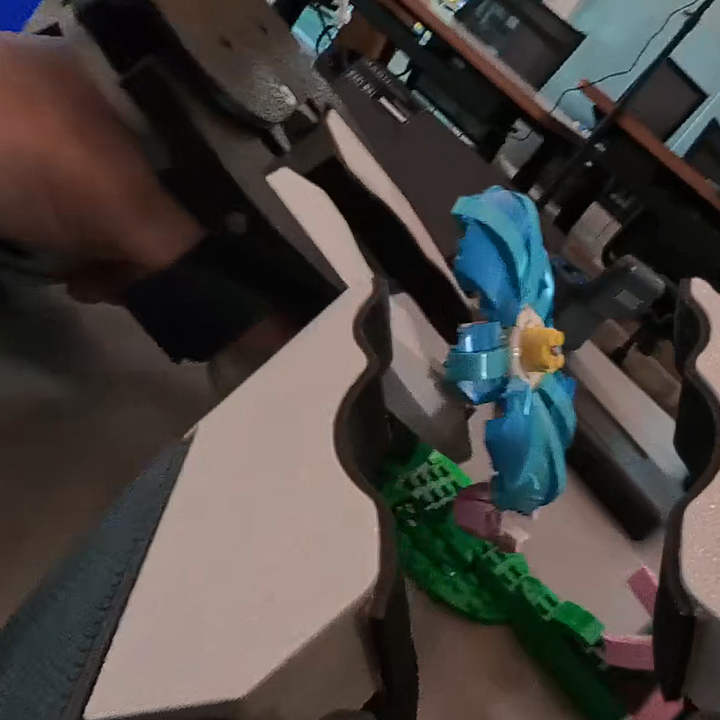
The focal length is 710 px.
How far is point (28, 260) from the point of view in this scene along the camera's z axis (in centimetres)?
23.8

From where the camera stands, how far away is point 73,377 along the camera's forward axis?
0.24 metres

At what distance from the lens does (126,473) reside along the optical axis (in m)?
0.22

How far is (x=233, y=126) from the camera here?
182 mm

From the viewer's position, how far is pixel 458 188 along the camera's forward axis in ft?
1.94
